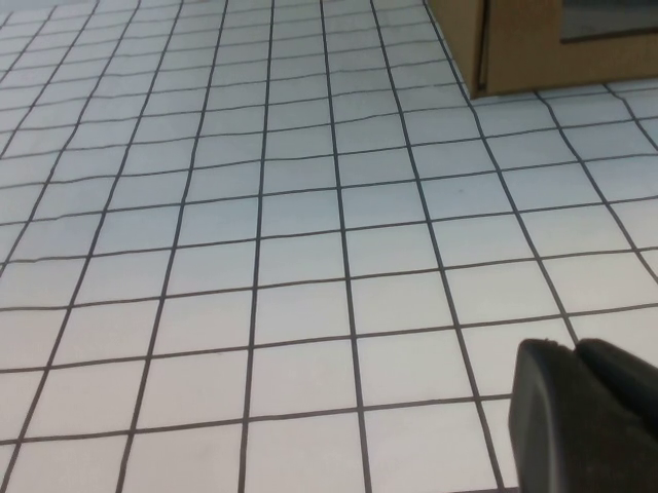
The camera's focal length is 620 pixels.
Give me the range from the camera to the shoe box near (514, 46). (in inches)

15.3 inches.

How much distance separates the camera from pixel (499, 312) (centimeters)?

Roughly 28.3 centimeters.

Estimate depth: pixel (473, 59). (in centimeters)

I'd say 40.7 centimeters.

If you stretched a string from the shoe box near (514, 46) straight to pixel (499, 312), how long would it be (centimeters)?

approx 19.2 centimeters

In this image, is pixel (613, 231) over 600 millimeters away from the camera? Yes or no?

no

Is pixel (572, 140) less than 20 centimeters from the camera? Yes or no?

no

